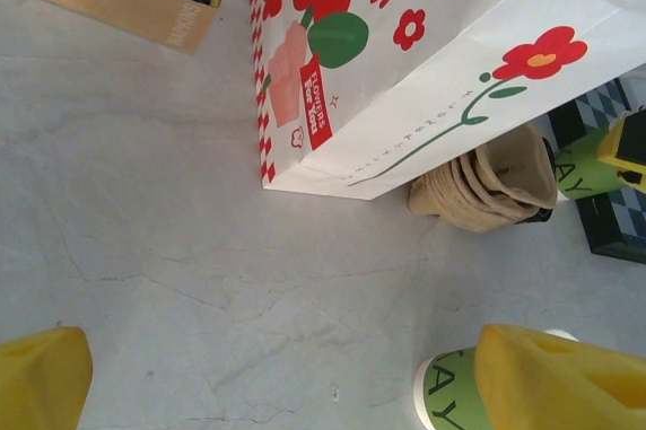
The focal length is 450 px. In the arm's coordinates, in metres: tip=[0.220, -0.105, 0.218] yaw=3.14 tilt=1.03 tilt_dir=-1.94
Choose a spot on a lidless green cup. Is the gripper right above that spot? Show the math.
Lidless green cup: at (448, 403)
Where the gripper would land: (96, 386)
Offset right in the picture ≈ 0.237 m
Offset up in the picture ≈ -0.011 m
Picture right, in the arm's axes = (cos(yaw), sin(yaw)) = (cos(3.14), sin(3.14)) = (-1.000, 0.002)
Picture up, in the arm's axes = (-sin(yaw), cos(yaw)) = (-0.002, -1.000)
Move = offset right × picture right + offset up × picture up = 0.237 × (-1.000, 0.002) + (-0.011) × (-0.002, -1.000) = (-0.237, 0.011) m
Goal = tip + move = (0.220, -0.105) + (-0.237, 0.011) = (-0.017, -0.094) m
Length of the move = √((-0.237)² + 0.011²) = 0.237 m
Lined up (within 0.02 m)? 0.237 ≥ 0.02, so no
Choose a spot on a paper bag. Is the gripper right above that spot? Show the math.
Paper bag: at (416, 33)
Where the gripper would land: (96, 386)
Offset right in the picture ≈ 0.095 m
Offset up in the picture ≈ 0.157 m
Picture right, in the arm's axes = (cos(yaw), sin(yaw)) = (cos(3.14), sin(3.14)) = (-1.000, 0.002)
Picture up, in the arm's axes = (-sin(yaw), cos(yaw)) = (-0.002, -1.000)
Move = offset right × picture right + offset up × picture up = 0.095 × (-1.000, 0.002) + 0.157 × (-0.002, -1.000) = (-0.095, -0.157) m
Goal = tip + move = (0.220, -0.105) + (-0.095, -0.157) = (0.125, -0.262) m
Length of the move = √((-0.095)² + (-0.157)²) = 0.184 m
Lined up (within 0.02 m)? 0.184 ≥ 0.02, so no
